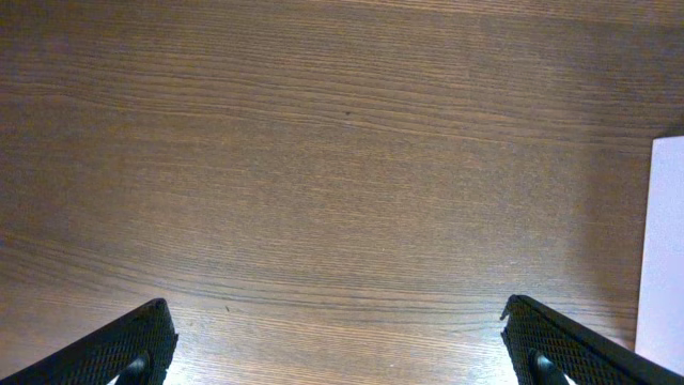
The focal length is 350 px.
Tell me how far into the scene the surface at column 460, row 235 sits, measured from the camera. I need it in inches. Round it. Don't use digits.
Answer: twelve inches
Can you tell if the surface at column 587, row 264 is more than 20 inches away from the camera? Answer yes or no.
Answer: no
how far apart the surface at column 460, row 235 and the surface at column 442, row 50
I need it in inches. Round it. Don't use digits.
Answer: six inches
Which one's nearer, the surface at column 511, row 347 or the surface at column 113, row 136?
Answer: the surface at column 511, row 347
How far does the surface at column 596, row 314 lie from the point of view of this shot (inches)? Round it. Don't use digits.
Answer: twelve inches
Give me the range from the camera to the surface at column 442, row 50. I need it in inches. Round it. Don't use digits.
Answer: twelve inches
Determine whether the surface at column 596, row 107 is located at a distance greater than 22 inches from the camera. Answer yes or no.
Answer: no
